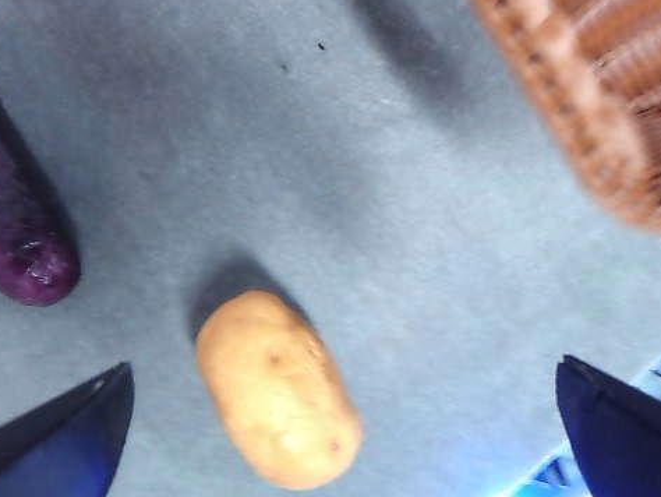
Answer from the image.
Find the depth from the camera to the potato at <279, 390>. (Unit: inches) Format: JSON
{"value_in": 10.3}
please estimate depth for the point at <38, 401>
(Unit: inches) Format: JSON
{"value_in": 11.6}
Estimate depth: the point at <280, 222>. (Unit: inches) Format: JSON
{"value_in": 12.9}
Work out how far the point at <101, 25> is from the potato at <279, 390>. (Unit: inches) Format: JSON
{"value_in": 8.2}
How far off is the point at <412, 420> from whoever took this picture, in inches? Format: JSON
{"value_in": 12.7}
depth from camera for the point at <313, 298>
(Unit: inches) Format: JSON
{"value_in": 12.8}
